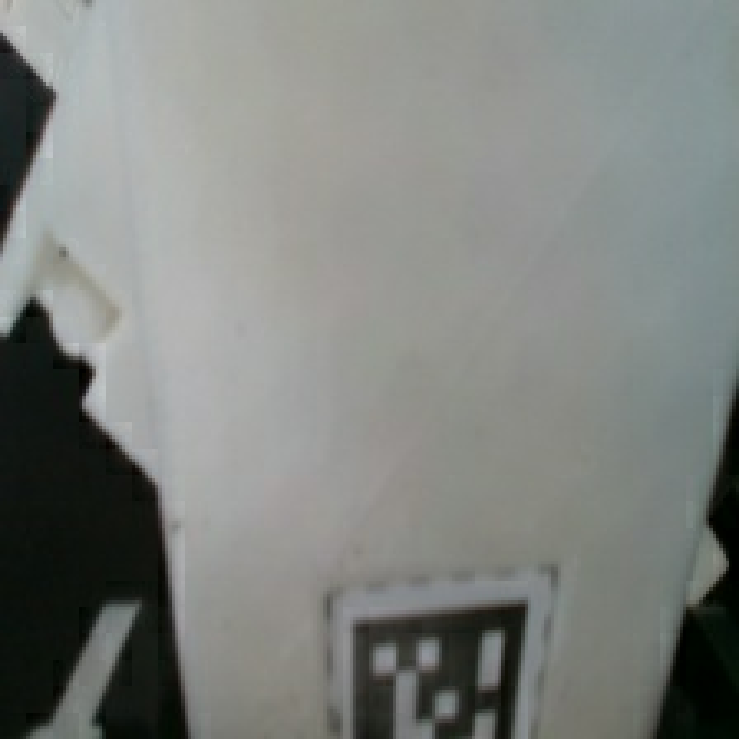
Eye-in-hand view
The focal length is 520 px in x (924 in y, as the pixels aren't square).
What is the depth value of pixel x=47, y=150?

The camera is 74 mm from pixel x=47, y=150.

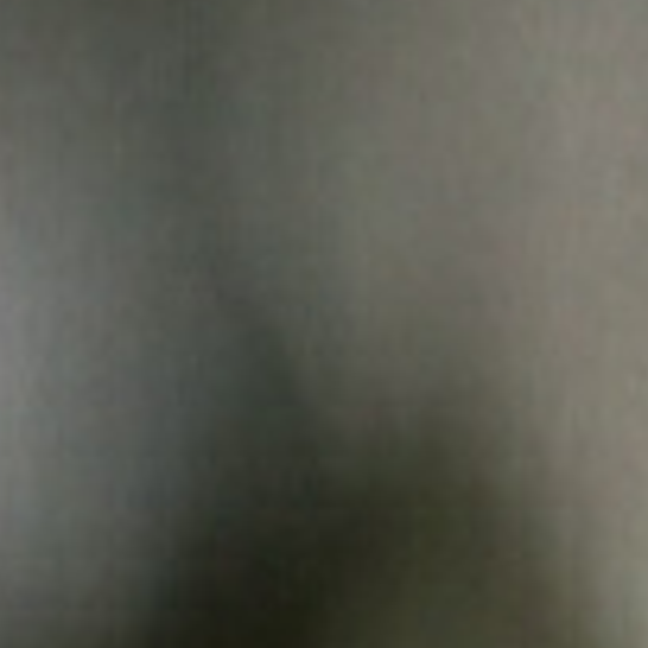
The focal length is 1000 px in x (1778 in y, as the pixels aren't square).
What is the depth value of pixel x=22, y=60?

The camera is 73 mm from pixel x=22, y=60.

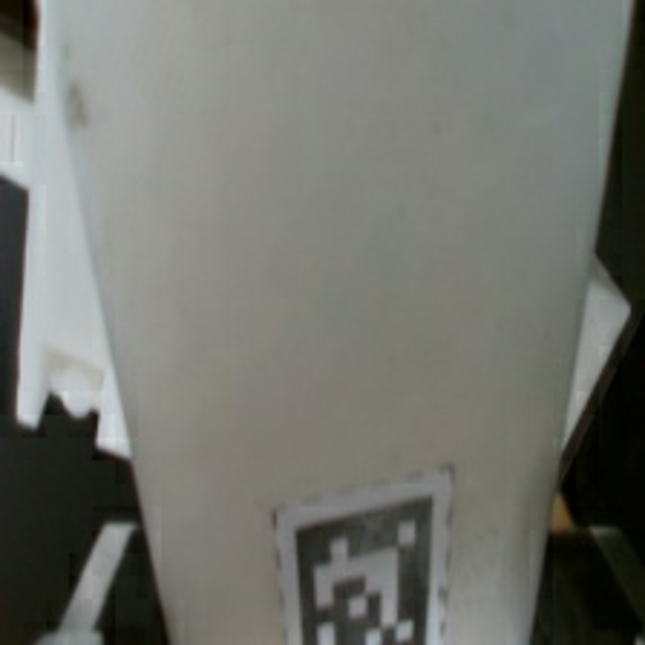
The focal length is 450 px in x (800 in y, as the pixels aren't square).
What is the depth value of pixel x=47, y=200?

The camera is 86 mm from pixel x=47, y=200.

